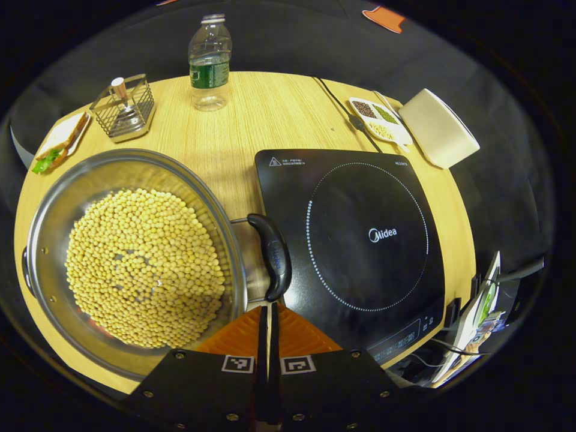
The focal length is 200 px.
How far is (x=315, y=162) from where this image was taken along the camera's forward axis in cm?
23.6

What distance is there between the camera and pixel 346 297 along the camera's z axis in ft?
0.602

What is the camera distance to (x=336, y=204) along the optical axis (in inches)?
8.64

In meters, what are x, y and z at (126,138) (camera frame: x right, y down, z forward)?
(-0.267, -0.154, 0.215)

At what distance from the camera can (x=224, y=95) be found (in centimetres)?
26.8

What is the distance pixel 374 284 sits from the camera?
196mm

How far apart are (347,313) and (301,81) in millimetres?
581

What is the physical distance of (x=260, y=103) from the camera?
1.076ft

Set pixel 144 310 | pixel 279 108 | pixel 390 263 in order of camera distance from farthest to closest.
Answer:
pixel 279 108, pixel 390 263, pixel 144 310

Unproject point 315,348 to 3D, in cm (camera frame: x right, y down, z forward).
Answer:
(1.7, 7.7, 7.6)

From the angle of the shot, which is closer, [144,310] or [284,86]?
[144,310]

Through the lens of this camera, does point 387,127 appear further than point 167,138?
Yes

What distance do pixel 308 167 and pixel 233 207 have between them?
0.112m

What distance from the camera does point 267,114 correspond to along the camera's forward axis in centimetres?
32.1

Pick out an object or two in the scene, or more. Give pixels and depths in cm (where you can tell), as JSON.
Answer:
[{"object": "plastic bottle", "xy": [209, 63]}, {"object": "white box", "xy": [438, 127]}, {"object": "black induction cooktop", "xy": [360, 239], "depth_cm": 21.1}, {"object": "wire holder", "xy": [125, 108]}, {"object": "steel pot", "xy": [60, 204]}, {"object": "cord", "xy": [342, 110]}]

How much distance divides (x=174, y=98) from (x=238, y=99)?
141mm

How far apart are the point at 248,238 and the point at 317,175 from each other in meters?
0.122

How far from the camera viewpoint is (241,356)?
0.063 m
